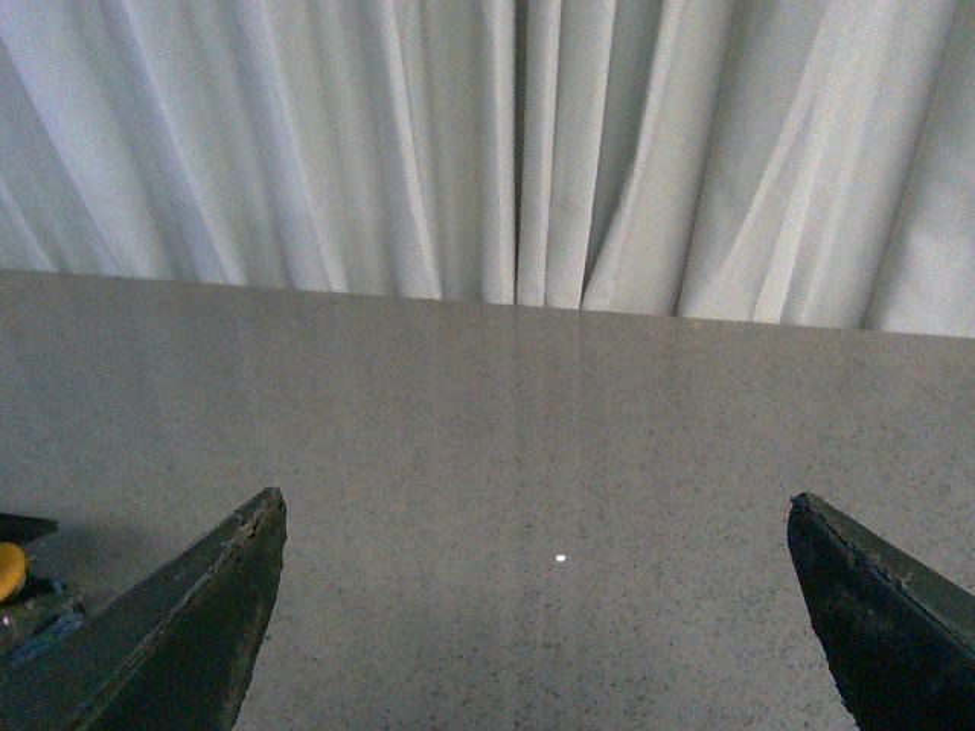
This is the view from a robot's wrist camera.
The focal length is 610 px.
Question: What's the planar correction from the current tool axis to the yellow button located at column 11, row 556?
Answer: 25.4 cm left, 16.8 cm down

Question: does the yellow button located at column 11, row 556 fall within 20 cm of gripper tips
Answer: no

